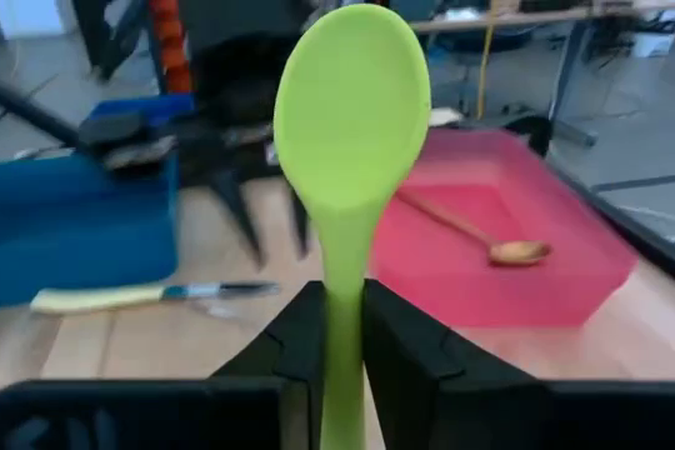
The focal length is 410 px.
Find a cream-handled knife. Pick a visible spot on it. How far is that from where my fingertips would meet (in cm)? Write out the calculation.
Where the fingertips would meet: pixel (340, 296), depth ≈ 10.9 cm
Cream-handled knife: pixel (136, 296), depth ≈ 35.8 cm
Forward = object depth − fingertip depth = 35.8 − 10.9 = 24.9 cm
Right of the fingertips ≈ -15.6 cm
Down from the fingertips ≈ 4.3 cm
Straight-line distance = √(forward² + right² + down²) = √(24.9² + (-15.6)² + 4.3²) = 29.7 cm
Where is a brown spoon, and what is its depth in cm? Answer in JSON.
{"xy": [476, 235], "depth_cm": 42.0}
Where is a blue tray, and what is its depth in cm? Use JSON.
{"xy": [24, 231], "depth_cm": 46.3}
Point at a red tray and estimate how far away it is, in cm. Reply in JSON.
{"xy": [511, 219], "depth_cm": 44.4}
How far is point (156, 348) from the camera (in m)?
0.322
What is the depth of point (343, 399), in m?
0.094
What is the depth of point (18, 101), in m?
0.445
